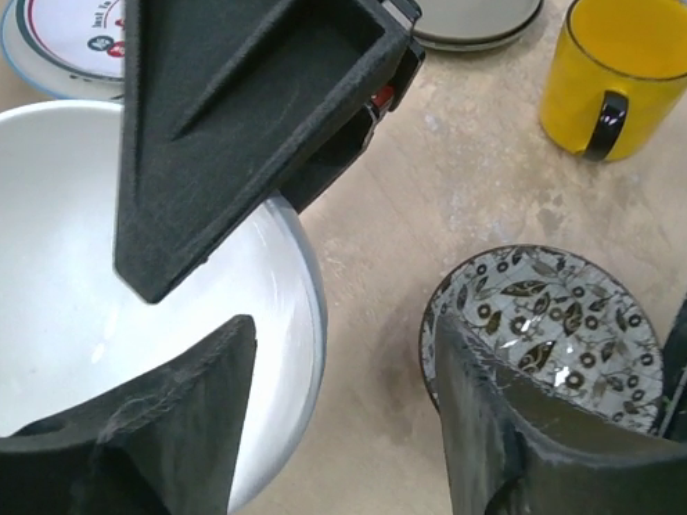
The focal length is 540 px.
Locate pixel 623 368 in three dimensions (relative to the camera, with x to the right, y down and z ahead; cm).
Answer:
(14.5, 5.8, 27.1)

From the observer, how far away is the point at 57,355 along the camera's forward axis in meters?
0.164

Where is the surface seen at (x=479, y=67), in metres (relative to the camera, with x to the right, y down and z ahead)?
(0.110, -0.153, 0.421)

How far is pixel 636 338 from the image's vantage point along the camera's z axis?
0.265 m

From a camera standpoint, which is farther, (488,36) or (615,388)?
(488,36)

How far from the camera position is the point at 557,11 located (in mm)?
448

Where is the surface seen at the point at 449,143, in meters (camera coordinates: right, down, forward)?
(0.078, -0.084, 0.388)

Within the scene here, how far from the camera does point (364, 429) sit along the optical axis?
0.986 feet

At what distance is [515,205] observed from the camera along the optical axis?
14.22 inches

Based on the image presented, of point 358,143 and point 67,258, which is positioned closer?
point 67,258

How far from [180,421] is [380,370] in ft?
0.762

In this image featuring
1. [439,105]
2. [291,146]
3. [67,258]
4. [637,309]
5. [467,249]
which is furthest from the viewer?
[439,105]

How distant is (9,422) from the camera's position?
6.23 inches

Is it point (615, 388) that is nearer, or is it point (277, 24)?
point (277, 24)

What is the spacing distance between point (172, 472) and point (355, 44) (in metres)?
0.094

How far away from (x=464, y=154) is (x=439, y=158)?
0.019 meters

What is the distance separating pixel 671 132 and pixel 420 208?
20.4cm

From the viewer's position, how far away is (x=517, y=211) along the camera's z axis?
1.179 feet

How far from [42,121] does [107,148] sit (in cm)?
1.6

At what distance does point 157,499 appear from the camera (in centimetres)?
8.2

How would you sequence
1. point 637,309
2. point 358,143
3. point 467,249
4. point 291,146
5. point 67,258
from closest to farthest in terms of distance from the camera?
point 291,146 < point 67,258 < point 358,143 < point 637,309 < point 467,249

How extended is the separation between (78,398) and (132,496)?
0.343 ft

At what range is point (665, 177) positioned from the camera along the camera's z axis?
14.41 inches
